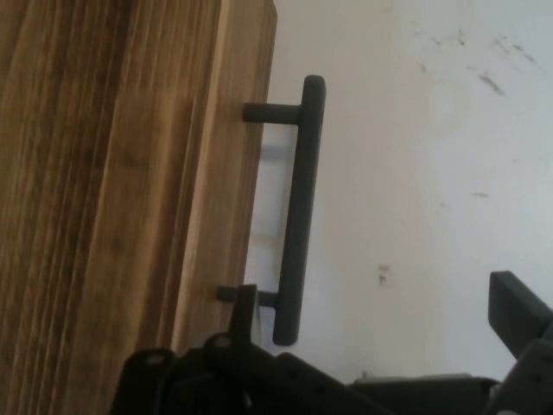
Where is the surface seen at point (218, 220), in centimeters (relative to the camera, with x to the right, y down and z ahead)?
(-3.7, 0.8, 33.0)

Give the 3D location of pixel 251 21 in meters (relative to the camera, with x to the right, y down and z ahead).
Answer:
(-0.017, -0.130, 0.366)

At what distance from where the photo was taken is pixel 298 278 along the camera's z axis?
33.0cm

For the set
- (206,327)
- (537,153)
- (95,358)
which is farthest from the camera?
(537,153)

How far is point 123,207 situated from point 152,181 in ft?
0.070

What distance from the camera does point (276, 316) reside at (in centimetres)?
32.3

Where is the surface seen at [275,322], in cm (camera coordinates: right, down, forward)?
(-0.1, 7.2, 32.3)

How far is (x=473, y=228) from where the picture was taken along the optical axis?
379mm

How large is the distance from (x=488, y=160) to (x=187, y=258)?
234mm

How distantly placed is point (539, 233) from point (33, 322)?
0.330m

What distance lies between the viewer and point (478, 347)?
363 millimetres

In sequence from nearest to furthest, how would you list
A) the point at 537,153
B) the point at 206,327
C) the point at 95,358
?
the point at 95,358, the point at 206,327, the point at 537,153

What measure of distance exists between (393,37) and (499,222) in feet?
0.539

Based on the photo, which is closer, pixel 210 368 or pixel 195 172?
pixel 210 368

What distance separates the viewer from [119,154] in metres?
0.297

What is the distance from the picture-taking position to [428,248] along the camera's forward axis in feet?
1.255

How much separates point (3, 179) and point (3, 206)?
1.6 centimetres

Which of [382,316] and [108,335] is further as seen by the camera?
[382,316]

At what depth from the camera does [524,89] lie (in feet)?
1.276

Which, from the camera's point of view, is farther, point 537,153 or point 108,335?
point 537,153

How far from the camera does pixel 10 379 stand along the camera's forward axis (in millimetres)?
287

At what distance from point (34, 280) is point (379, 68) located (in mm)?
289

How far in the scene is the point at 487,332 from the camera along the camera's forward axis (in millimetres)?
364
